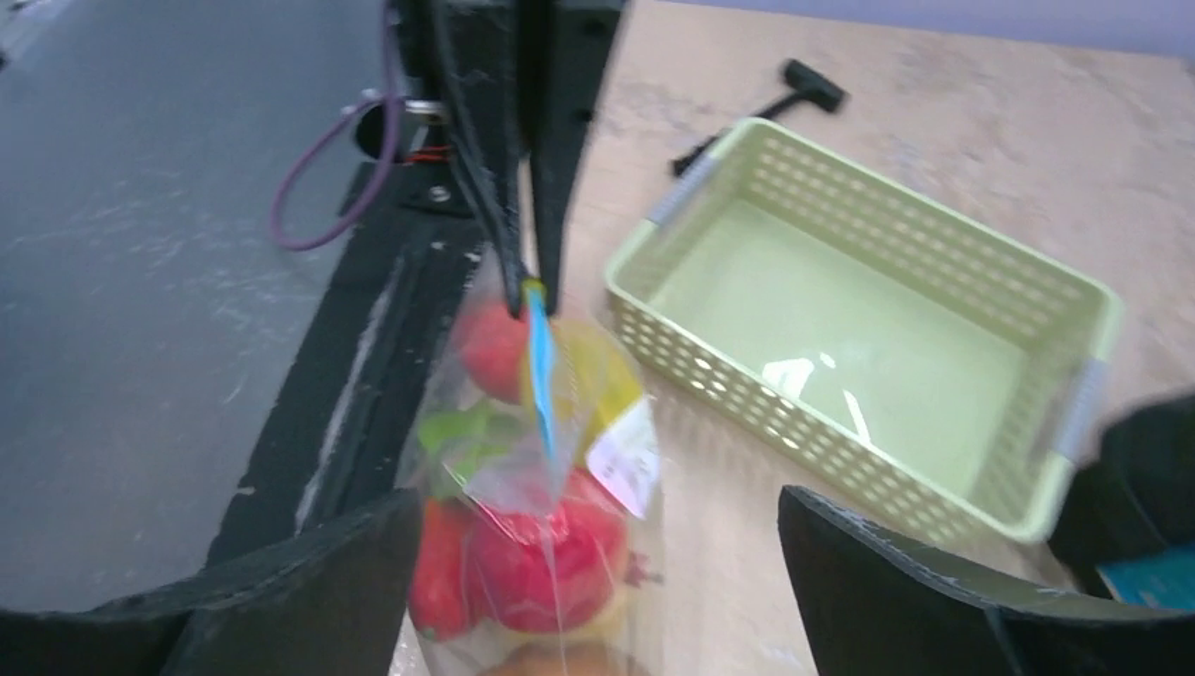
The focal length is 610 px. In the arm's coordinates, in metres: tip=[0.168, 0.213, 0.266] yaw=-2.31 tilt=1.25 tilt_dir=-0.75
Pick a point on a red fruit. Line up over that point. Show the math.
Red fruit: at (550, 559)
Going straight down, the gripper lands at: (589, 574)
Offset right in the image ≈ -0.015 m
Offset up in the image ≈ 0.005 m
Image right, in the arm's axes = (cos(yaw), sin(yaw)) = (cos(-2.31), sin(-2.31)) = (-0.674, -0.739)
Image up, in the arm's axes = (-sin(yaw), cos(yaw)) = (0.739, -0.674)
Move = offset right * image right + offset up * image up = -0.015 * (-0.674, -0.739) + 0.005 * (0.739, -0.674) = (0.014, 0.008) m
Goal = tip + move = (0.168, 0.213) + (0.014, 0.008) = (0.182, 0.221) m
Length of the move = sqrt(0.014^2 + 0.008^2) = 0.016 m
Lined up to begin with (within 0.02 m)? 0.016 < 0.02, so yes
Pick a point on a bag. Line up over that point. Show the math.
Bag: at (503, 571)
Going straight down, the gripper lands at: (589, 574)
Offset right in the image ≈ -0.034 m
Offset up in the image ≈ 0.002 m
Image right, in the arm's axes = (cos(yaw), sin(yaw)) = (cos(-2.31), sin(-2.31)) = (-0.674, -0.739)
Image up, in the arm's axes = (-sin(yaw), cos(yaw)) = (0.739, -0.674)
Move = offset right * image right + offset up * image up = -0.034 * (-0.674, -0.739) + 0.002 * (0.739, -0.674) = (0.024, 0.024) m
Goal = tip + move = (0.168, 0.213) + (0.024, 0.024) = (0.192, 0.237) m
Length of the move = sqrt(0.024^2 + 0.024^2) = 0.034 m
Lined up to begin with (within 0.02 m)? 0.034 >= 0.02, so no
